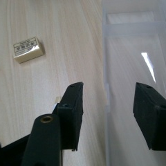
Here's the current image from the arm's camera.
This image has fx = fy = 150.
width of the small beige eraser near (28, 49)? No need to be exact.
Around 3 centimeters, I'd say.

